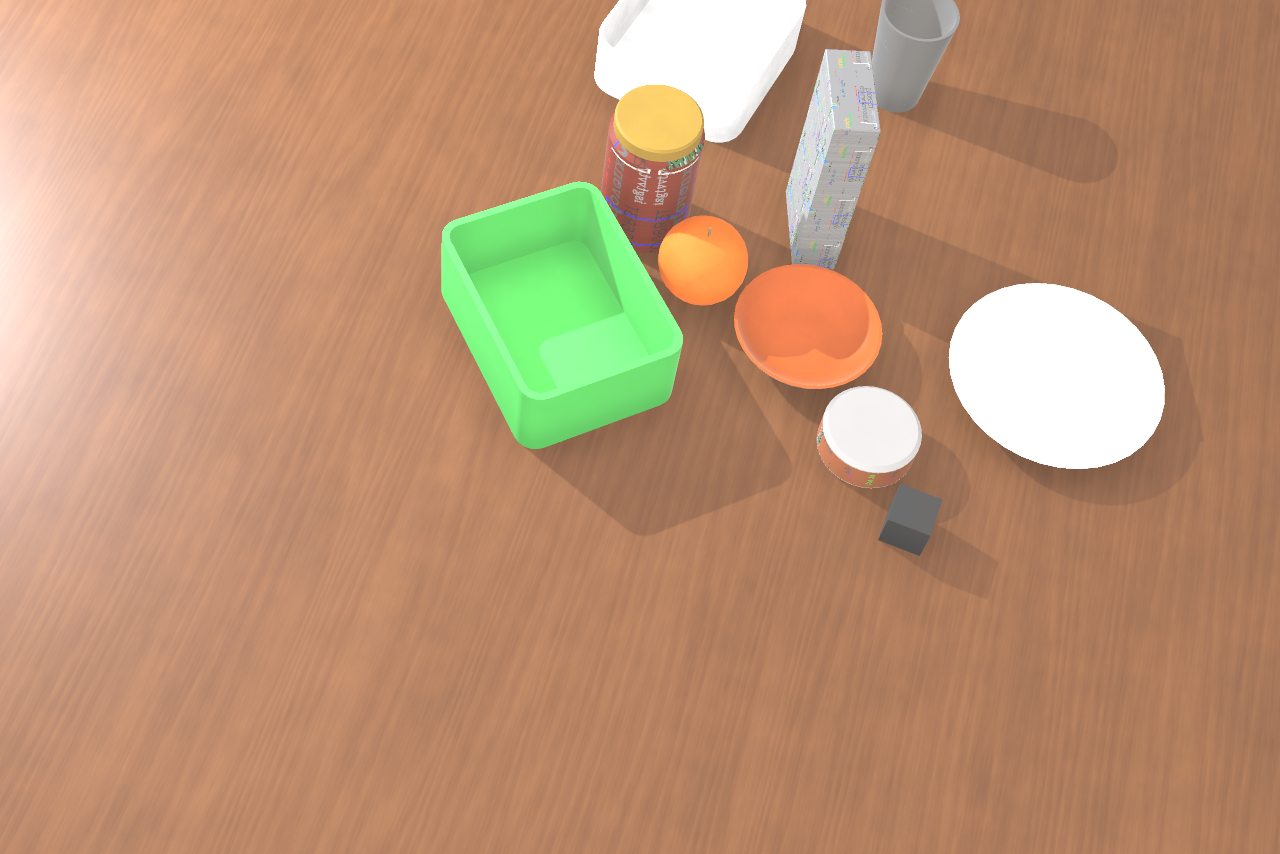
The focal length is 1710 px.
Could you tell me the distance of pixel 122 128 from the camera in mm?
1566

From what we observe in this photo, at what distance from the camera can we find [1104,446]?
58.35 inches

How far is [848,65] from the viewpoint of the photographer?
4.714 feet

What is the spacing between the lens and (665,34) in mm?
1691

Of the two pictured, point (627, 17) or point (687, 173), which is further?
point (627, 17)

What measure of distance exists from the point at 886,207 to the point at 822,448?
28.7 centimetres

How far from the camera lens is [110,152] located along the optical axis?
1.551 meters

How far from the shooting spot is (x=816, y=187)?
1464mm

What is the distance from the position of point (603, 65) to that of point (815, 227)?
0.275 meters

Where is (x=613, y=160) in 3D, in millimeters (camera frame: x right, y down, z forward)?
(-23, -228, 1470)

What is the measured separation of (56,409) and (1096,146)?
999 mm

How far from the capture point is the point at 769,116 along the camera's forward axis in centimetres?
165.4

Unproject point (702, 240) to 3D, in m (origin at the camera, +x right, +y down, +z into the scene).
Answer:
(0.054, -0.161, 1.478)

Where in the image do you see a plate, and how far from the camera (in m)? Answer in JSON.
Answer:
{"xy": [1056, 376], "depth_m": 1.527}

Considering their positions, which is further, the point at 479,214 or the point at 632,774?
the point at 479,214

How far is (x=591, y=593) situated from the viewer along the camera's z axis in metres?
1.376

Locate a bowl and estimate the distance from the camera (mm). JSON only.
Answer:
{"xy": [808, 326], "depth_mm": 1527}

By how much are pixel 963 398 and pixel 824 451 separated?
0.137 m

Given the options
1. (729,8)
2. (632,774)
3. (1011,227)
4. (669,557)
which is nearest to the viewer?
(632,774)
